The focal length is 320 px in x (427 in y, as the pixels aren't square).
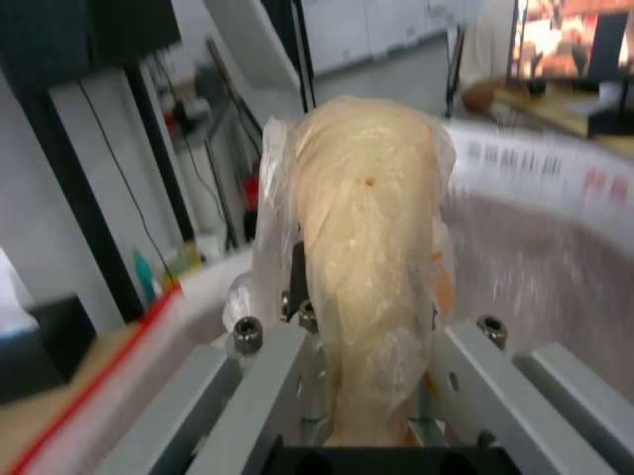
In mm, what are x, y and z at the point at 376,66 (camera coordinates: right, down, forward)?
(487, -1086, 2707)

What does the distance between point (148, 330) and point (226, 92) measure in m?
2.514

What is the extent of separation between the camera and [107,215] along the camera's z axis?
101.1 cm

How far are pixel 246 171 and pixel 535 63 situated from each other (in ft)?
7.335

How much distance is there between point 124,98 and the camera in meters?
1.189

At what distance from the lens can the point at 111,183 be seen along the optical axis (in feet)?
3.460

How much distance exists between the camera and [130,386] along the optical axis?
23.3 cm

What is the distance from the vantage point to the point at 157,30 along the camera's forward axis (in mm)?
1224

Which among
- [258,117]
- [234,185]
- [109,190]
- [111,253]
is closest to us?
[111,253]

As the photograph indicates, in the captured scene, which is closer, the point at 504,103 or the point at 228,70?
the point at 504,103

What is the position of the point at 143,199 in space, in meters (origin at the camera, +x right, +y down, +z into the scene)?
(-0.682, -0.112, 1.239)

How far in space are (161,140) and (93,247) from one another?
56.7cm

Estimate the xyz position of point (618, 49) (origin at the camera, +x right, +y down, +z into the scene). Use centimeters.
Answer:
(78.8, -37.4, 84.1)

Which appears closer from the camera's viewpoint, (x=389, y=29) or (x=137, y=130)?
(x=137, y=130)

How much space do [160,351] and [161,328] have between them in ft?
0.044

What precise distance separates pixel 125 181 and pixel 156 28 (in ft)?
1.536

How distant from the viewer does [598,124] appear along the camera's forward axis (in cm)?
95.2

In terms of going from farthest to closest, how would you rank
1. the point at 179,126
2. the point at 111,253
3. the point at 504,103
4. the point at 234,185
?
the point at 234,185 → the point at 179,126 → the point at 504,103 → the point at 111,253

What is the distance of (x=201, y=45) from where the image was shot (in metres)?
2.506

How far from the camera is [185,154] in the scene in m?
1.702

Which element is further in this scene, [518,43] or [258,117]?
[258,117]

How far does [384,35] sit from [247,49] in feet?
4.339

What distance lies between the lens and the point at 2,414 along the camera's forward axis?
640 mm
